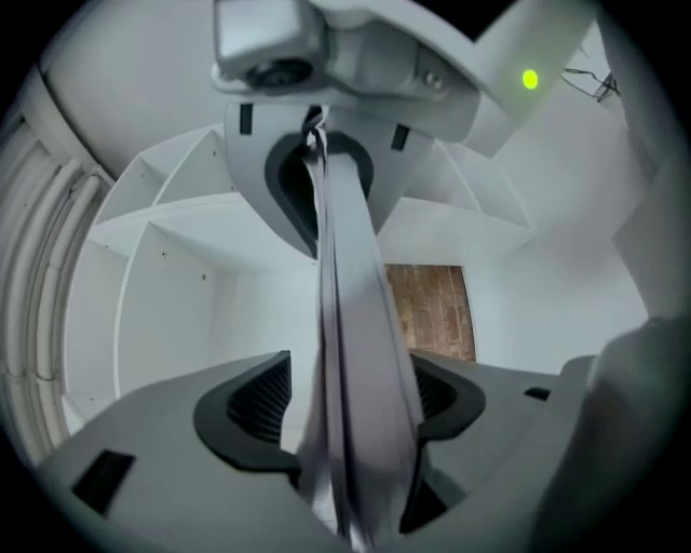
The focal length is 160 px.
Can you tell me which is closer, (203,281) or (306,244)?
(306,244)

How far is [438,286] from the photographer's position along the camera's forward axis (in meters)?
0.540

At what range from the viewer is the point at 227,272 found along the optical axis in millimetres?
380

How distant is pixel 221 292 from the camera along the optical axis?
1.196 feet

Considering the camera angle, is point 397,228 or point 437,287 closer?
point 397,228

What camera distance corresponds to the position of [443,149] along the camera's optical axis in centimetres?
30.8

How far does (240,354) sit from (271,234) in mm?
297

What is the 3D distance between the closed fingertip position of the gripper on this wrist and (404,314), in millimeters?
427

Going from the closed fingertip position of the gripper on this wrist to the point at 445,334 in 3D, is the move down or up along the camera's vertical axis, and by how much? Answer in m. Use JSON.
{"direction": "down", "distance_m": 0.150}

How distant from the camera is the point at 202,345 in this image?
0.290 m

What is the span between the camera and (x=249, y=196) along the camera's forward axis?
0.298ft

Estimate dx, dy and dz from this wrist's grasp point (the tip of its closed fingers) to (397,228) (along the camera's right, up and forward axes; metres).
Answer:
(0.087, 0.135, 0.164)

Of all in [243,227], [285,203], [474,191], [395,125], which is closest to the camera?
[395,125]

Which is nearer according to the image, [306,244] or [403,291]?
[306,244]

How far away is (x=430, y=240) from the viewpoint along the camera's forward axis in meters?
0.317

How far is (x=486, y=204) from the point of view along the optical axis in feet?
1.362

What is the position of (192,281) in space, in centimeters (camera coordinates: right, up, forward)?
(-32.6, -1.5, 27.7)

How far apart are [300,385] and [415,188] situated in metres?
0.638

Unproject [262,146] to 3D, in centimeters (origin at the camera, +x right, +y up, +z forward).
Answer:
(-4.2, 6.6, 6.6)

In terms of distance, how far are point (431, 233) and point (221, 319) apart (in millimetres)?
515

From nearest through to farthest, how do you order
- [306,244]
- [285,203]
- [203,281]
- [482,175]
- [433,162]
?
[285,203], [306,244], [203,281], [433,162], [482,175]

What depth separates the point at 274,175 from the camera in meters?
0.081

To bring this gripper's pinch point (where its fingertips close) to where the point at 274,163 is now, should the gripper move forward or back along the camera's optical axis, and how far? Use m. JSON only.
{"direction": "back", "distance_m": 0.035}

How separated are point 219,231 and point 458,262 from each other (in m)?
0.605

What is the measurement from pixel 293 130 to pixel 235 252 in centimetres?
29.9

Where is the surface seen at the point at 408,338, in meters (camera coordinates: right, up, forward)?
(0.200, -0.199, 0.465)
